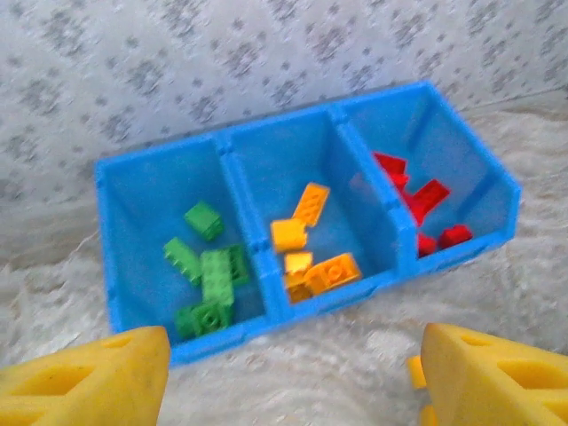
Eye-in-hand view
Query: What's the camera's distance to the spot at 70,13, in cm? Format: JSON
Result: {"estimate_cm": 33.2}
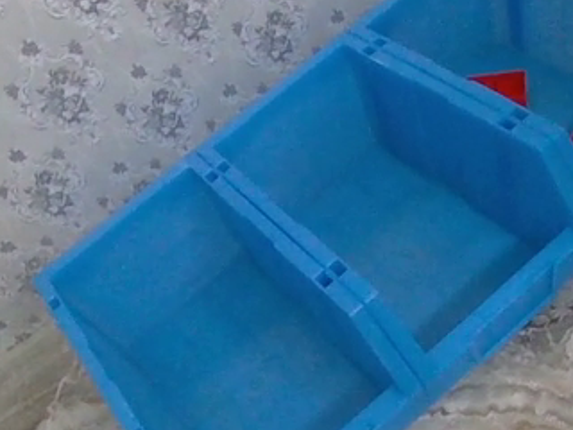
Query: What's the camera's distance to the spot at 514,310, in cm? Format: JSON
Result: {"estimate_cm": 44.2}
